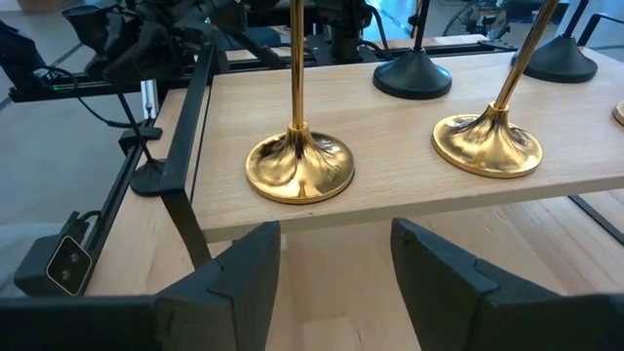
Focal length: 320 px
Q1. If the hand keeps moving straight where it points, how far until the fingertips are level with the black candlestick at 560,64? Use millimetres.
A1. 210 millimetres.

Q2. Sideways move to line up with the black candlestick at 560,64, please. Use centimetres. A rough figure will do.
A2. Best guess: 22 centimetres right.

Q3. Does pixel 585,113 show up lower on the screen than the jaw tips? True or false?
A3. False.

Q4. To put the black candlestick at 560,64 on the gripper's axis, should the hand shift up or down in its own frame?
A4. Move the gripper up.

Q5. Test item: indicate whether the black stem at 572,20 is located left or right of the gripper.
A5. My answer: right.

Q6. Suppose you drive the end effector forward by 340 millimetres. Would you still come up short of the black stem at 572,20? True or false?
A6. false

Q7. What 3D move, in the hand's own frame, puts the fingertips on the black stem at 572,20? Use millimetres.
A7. The gripper should go 248 millimetres right, 92 millimetres up and 246 millimetres forward.

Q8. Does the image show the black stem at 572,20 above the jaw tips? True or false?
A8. True.

